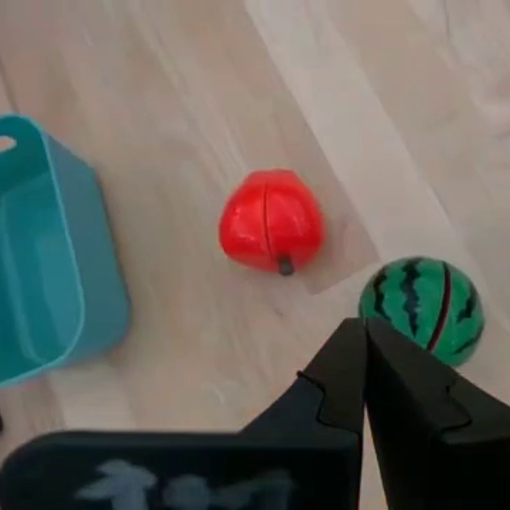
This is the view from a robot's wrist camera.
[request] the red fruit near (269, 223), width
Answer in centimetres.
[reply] Looks like 5.5 cm.
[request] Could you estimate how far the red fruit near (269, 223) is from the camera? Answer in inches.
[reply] It's about 9.3 in away.
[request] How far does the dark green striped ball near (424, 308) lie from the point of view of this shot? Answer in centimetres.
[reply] 20.9 cm.
